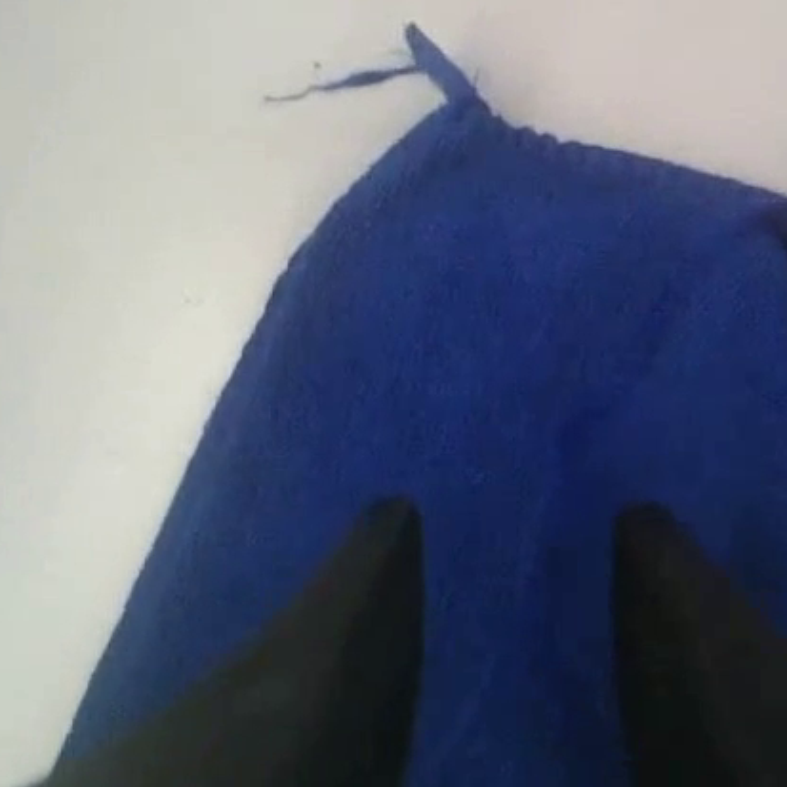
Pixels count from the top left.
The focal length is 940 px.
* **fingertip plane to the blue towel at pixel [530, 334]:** 0.058 meters
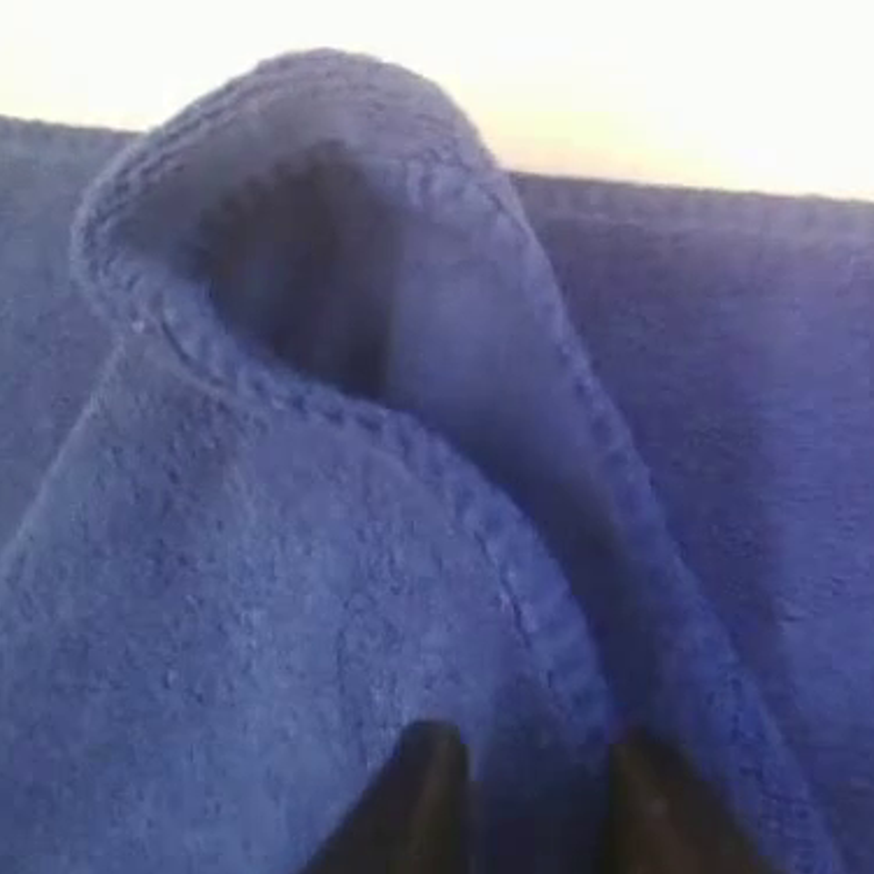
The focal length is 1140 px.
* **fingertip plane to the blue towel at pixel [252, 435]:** 0.050 meters
